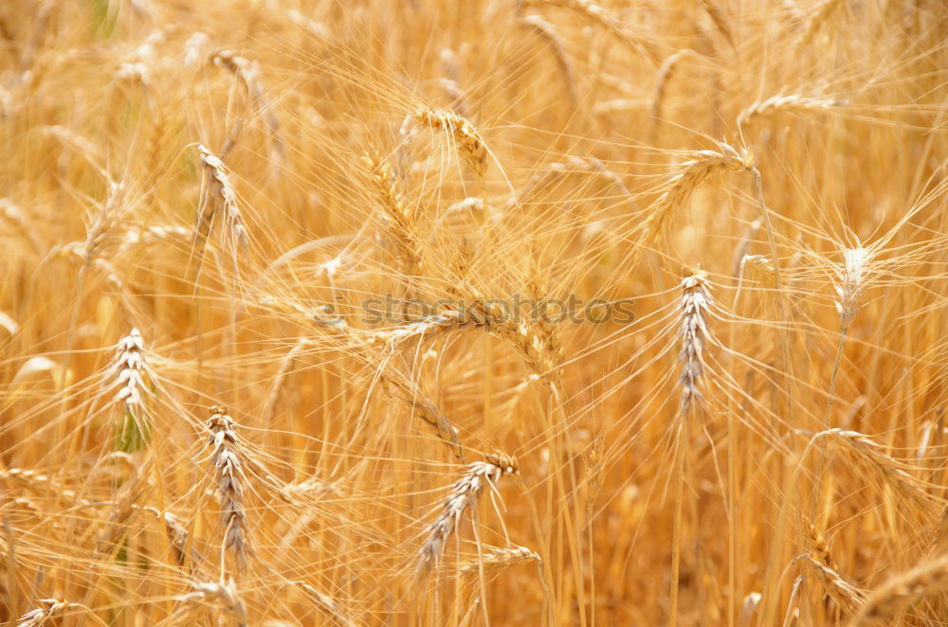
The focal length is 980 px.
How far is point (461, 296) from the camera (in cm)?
55.0
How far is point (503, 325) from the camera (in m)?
0.53
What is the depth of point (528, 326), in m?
0.54
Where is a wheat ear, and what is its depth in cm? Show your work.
Location: (228, 484)
Edges: (219, 406), (240, 571)
Span in the image = √((240 - 219)² + (571 - 406)²) = 166 px
Real span ≈ 8.5 cm
Distance from the camera = focal length × real span / span in the image = 980 × 8.5 / 166 = 50.2 cm
